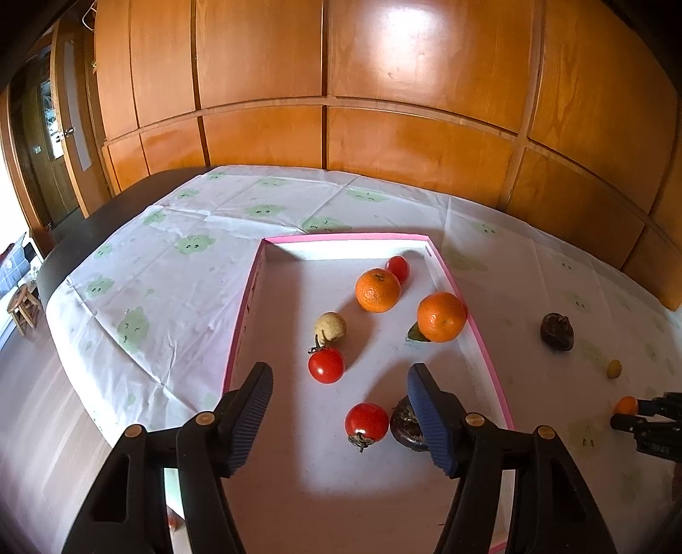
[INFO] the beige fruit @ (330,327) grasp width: 25 millimeters
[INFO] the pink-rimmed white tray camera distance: 185 millimeters
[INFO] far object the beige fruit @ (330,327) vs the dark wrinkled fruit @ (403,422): the beige fruit
